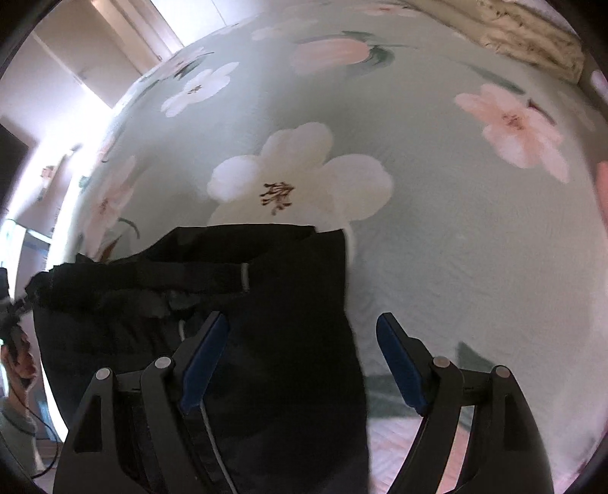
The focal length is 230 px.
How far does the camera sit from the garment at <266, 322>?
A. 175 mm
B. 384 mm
A. 175 mm

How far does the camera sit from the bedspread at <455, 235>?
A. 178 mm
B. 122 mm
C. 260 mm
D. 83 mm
A. 178 mm

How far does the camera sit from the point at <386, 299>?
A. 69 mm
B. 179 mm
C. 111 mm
B. 179 mm

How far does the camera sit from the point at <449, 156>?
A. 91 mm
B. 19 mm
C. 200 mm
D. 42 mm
C. 200 mm

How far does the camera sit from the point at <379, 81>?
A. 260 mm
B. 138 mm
A. 260 mm

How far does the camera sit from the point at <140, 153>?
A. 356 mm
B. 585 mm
A. 356 mm

